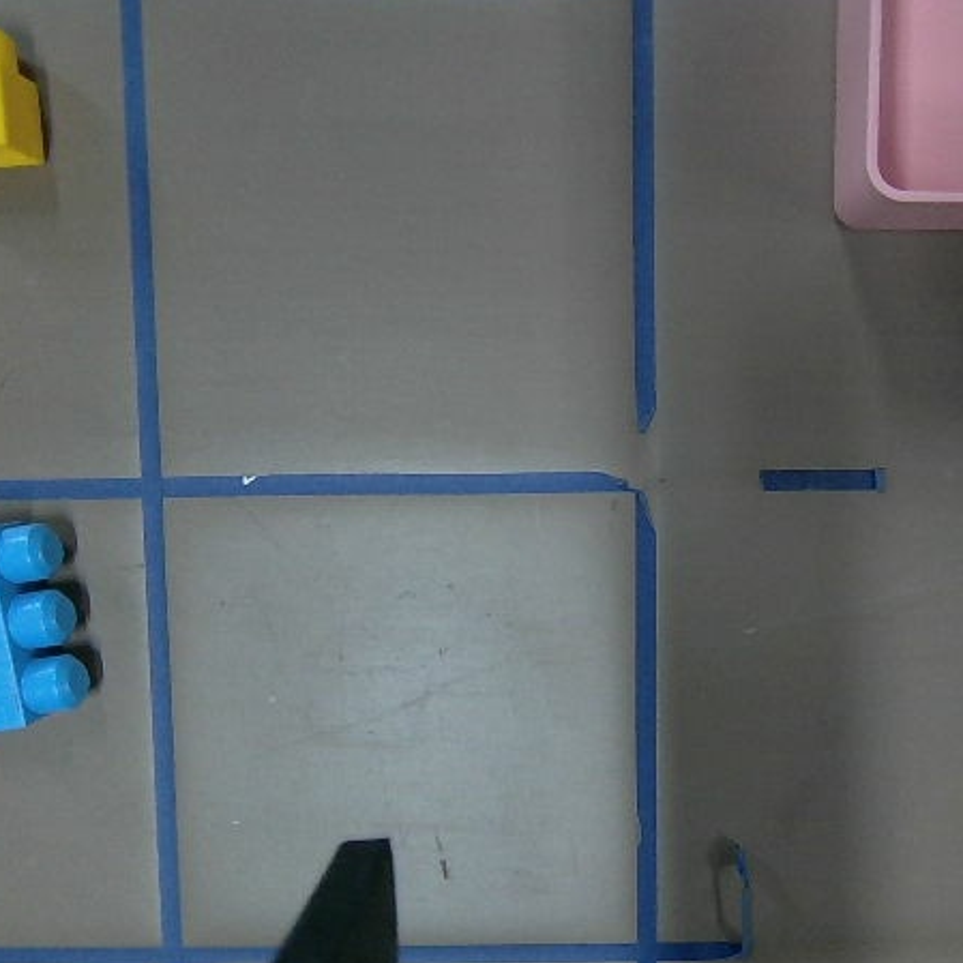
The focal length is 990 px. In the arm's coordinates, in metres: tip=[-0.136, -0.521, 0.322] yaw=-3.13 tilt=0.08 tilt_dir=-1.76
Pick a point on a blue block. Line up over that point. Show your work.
Blue block: pixel (5, 670)
Spot straight below the gripper: (648, 590)
Offset right in the picture ≈ -0.299 m
Offset up in the picture ≈ -0.027 m
Picture right, in the arm's axes = (cos(yaw), sin(yaw)) = (cos(-3.13), sin(-3.13)) = (-1.000, -0.012)
Picture up, in the arm's axes = (-sin(yaw), cos(yaw)) = (0.012, -1.000)
Move = offset right · picture right + offset up · picture up = -0.299 · (-1.000, -0.012) + (-0.027) · (0.012, -1.000) = (0.299, 0.031) m
Target = tip + move = (-0.136, -0.521) + (0.299, 0.031) = (0.163, -0.490) m
Distance to move = √(0.299² + 0.031²) = 0.301 m
Already lined up (within 0.02 m)? 0.301 ≥ 0.02, so no
